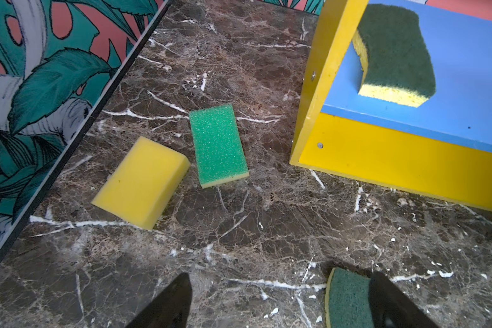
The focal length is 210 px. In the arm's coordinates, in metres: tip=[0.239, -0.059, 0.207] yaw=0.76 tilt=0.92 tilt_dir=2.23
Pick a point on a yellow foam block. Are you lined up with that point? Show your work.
Yellow foam block: at (134, 196)
Where the gripper would land if lowered vertically: (256, 277)
Offset right in the picture ≈ -0.155 m
Offset up in the picture ≈ 0.087 m
Picture right, in the arm's axes = (cos(yaw), sin(yaw)) = (cos(0.76), sin(0.76)) = (0.725, 0.689)
Picture up, in the arm's axes = (-sin(yaw), cos(yaw)) = (-0.689, 0.725)
Move = offset right × picture right + offset up × picture up = -0.155 × (0.725, 0.689) + 0.087 × (-0.689, 0.725) = (-0.172, -0.044) m
Target = tip + move = (0.239, -0.059) + (-0.172, -0.044) = (0.067, -0.103) m
Distance to move = √((-0.172)² + (-0.044)²) = 0.178 m
Lined up (within 0.02 m)? 0.178 ≥ 0.02, so no
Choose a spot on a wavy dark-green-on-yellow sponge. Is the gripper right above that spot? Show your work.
Wavy dark-green-on-yellow sponge: at (389, 44)
Where the gripper would land if lowered vertically: (256, 277)
Offset right in the picture ≈ 0.122 m
Offset up in the picture ≈ 0.199 m
Picture right, in the arm's axes = (cos(yaw), sin(yaw)) = (cos(0.76), sin(0.76)) = (0.725, 0.689)
Picture up, in the arm's axes = (-sin(yaw), cos(yaw)) = (-0.689, 0.725)
Move = offset right × picture right + offset up × picture up = 0.122 × (0.725, 0.689) + 0.199 × (-0.689, 0.725) = (-0.049, 0.228) m
Target = tip + move = (0.239, -0.059) + (-0.049, 0.228) = (0.190, 0.169) m
Distance to move = √((-0.049)² + 0.228²) = 0.233 m
Lined up (within 0.02 m)? 0.233 ≥ 0.02, so no
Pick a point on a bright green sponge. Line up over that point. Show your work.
Bright green sponge: at (219, 153)
Where the gripper would land if lowered vertically: (256, 277)
Offset right in the picture ≈ -0.059 m
Offset up in the picture ≈ 0.151 m
Picture right, in the arm's axes = (cos(yaw), sin(yaw)) = (cos(0.76), sin(0.76)) = (0.725, 0.689)
Picture up, in the arm's axes = (-sin(yaw), cos(yaw)) = (-0.689, 0.725)
Move = offset right × picture right + offset up × picture up = -0.059 × (0.725, 0.689) + 0.151 × (-0.689, 0.725) = (-0.147, 0.069) m
Target = tip + move = (0.239, -0.059) + (-0.147, 0.069) = (0.092, 0.010) m
Distance to move = √((-0.147)² + 0.069²) = 0.162 m
Lined up already (within 0.02 m)? 0.162 ≥ 0.02, so no
